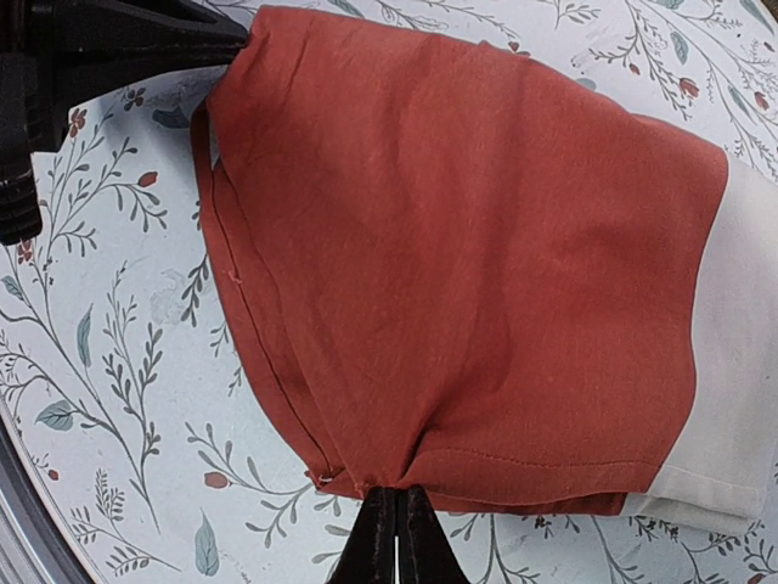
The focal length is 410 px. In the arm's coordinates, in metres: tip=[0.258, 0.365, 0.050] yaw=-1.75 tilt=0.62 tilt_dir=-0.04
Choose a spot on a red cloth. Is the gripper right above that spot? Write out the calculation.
Red cloth: at (462, 243)
Where the gripper would land: (405, 471)
Offset right in the image ~ 0.020 m
Offset up in the image ~ 0.071 m
Image right, in the arm's axes = (cos(yaw), sin(yaw)) = (cos(-1.75), sin(-1.75)) = (-0.178, -0.984)
Image up, in the arm's axes = (-sin(yaw), cos(yaw)) = (0.984, -0.178)
Move = offset right * image right + offset up * image up = 0.020 * (-0.178, -0.984) + 0.071 * (0.984, -0.178) = (0.066, -0.032) m
Target = tip + move = (0.258, 0.365) + (0.066, -0.032) = (0.324, 0.333) m
Length of the move = sqrt(0.066**2 + (-0.032)**2) = 0.073 m
Lined up (within 0.02 m)? 0.073 >= 0.02, so no
